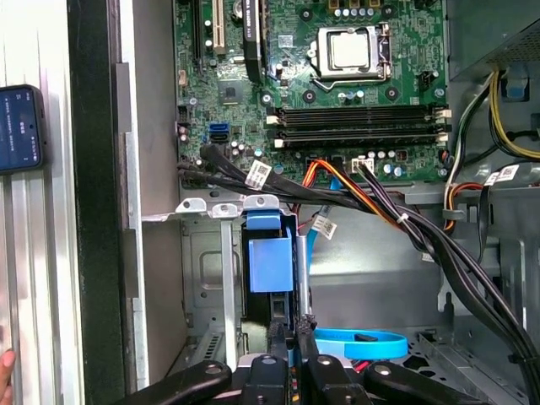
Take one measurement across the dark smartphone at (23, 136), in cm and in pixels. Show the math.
True size ≈ 8.0 cm
Edge pixels: (23, 84), (23, 170)
Size in pixels = 170 - 84 = 86 px
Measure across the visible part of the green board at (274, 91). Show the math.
True size ≈ 24.1 cm
Edge pixels: (177, 91), (443, 91)
Size in pixels = 443 - 177 = 266 px
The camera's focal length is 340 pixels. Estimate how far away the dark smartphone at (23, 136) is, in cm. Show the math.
Distance from the camera = focal length * true size / size in pixels = 340 * 8.0 / 86 = 31.6 cm
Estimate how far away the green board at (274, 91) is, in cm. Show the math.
Distance from the camera = focal length * true size / size in pixels = 340 * 24.1 / 266 = 30.8 cm
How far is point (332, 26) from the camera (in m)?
0.300
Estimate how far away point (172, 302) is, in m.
0.271
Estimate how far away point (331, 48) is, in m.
0.298
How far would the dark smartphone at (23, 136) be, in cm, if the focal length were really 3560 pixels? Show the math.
Distance from the camera = focal length * true size / size in pixels = 3560 * 8.0 / 86 = 331.2 cm
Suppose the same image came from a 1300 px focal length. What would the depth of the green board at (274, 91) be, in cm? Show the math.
Distance from the camera = focal length * true size / size in pixels = 1300 * 24.1 / 266 = 117.8 cm
